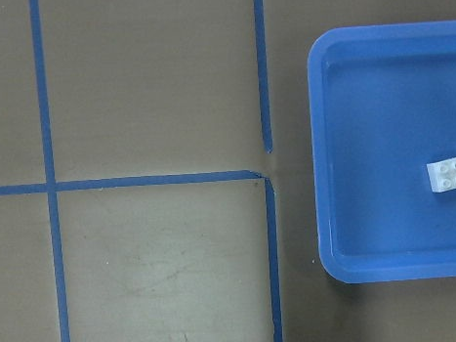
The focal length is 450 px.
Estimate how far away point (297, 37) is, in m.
0.492
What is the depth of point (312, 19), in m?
0.491
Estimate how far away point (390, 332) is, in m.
0.520
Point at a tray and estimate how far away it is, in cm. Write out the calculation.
Location: (401, 94)
Endpoints: (434, 23), (450, 276)
Span in pixels = √((450 - 434)² + (276 - 23)²) = 254 px
True span ≈ 26.5 cm
Distance from the camera = focal length · true span / span in pixels = 450 · 26.5 / 254 = 46.9 cm
